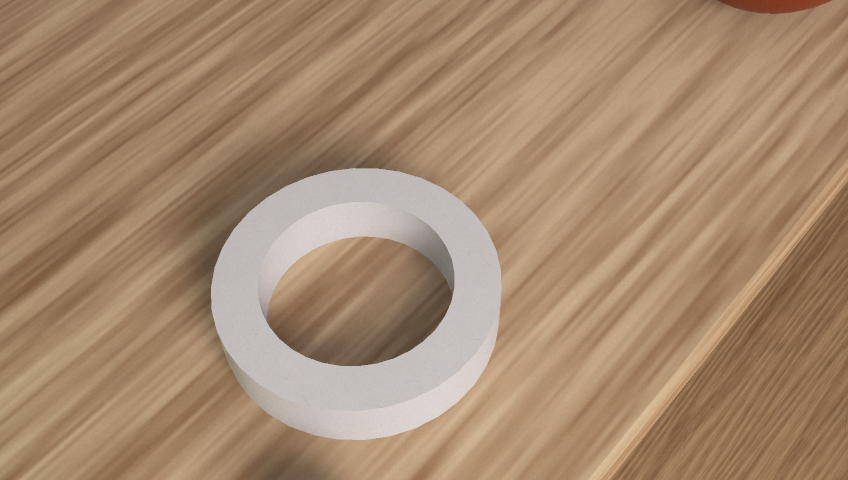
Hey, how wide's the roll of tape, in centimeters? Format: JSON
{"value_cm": 10.9}
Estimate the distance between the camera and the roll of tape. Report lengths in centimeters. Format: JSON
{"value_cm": 36.1}
